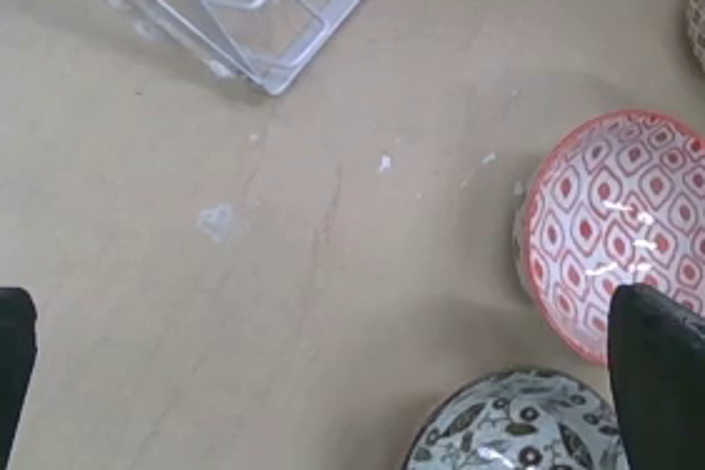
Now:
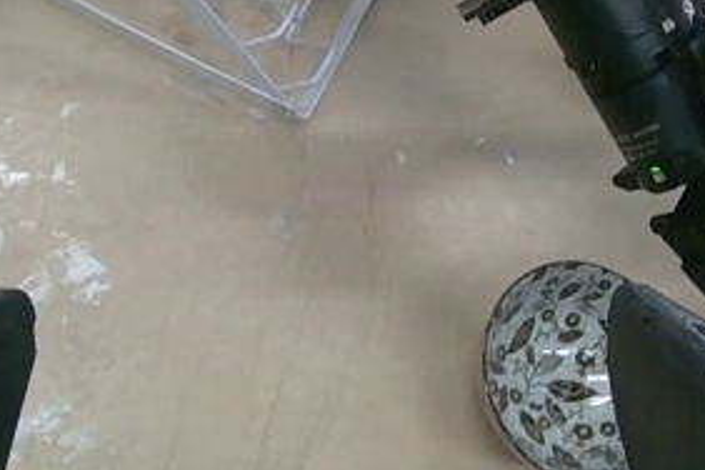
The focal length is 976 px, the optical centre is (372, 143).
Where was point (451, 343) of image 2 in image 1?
[379, 404]
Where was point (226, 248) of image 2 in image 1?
[136, 239]
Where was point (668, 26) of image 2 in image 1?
moved
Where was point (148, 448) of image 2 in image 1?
out of view
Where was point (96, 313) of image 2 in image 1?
out of view
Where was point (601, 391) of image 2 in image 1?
out of view
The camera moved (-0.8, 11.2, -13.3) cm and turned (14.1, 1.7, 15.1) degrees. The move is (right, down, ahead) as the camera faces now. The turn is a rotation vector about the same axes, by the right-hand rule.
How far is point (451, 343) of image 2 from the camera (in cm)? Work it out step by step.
In image 1: (379, 404)
Lens distortion: small
With the camera's turn undone = (379, 404) rotated by (-14.1, -1.7, -15.1) degrees = (458, 674)
Disparity in y = 674 − 343 = 331 px
Pixels from centre = 674 − 143 = 531 px
Depth = (focal length × move down − pixels from centre × move ahead) / disparity = (976 × 11.2 − 531 × (-13.3)) / 331 = (10931.2 − (-7062.3)) / 331 = 17993.5 / 331 = 54.4 cm
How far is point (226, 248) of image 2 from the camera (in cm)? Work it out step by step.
In image 1: (136, 239)
Lens distortion: small
With the camera's turn undone = (136, 239) rotated by (-14.1, -1.7, -15.1) degrees = (158, 560)
Disparity in y = 560 − 248 = 312 px
Pixels from centre = 560 − 143 = 417 px
Depth = (focal length × move down − pixels from centre × move ahead) / disparity = (976 × 11.2 − 417 × (-13.3)) / 312 = (10931.2 − (-5546.1)) / 312 = 16477.3 / 312 = 52.8 cm
